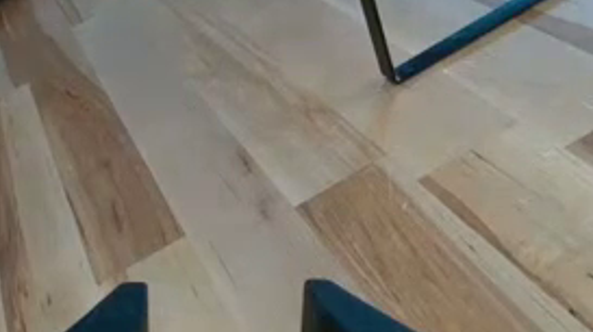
Range to the spot at column 587, row 3?
Answer: 33.9cm.
Range to the spot at column 218, row 96?
Answer: 37.8cm.
Range to the spot at column 587, row 233?
Answer: 24.7cm.
Range to the spot at column 339, row 198?
Answer: 29.1cm.
Range to the spot at column 368, row 196?
Answer: 28.8cm.
Range to the spot at column 366, row 94?
Answer: 34.0cm.
Give the 3D distance separating the spot at column 587, row 3 and the spot at column 368, row 196.
Answer: 13.8cm.
So how far away from us is the spot at column 372, row 5 in this picture?
Answer: 31.6cm.
